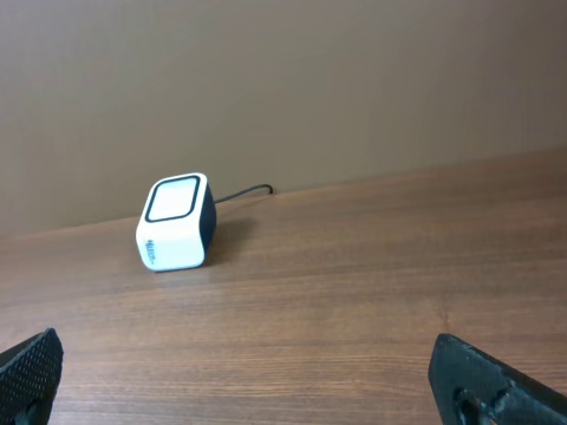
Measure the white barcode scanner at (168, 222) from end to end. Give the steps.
True size: about 10.5 cm
Opposite edges: (137, 227), (215, 217)
Apparent size = sqrt((215 - 137)^2 + (227 - 217)^2) = 79 px
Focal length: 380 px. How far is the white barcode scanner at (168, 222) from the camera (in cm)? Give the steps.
Distance from the camera = focal length * true size / apparent size = 380 * 10.5 / 79 = 50.5 cm
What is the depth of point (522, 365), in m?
0.271
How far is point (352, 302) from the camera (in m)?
0.369
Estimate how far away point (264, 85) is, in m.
0.558
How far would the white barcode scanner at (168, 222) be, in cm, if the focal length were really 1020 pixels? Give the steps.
Distance from the camera = focal length * true size / apparent size = 1020 * 10.5 / 79 = 135.6 cm
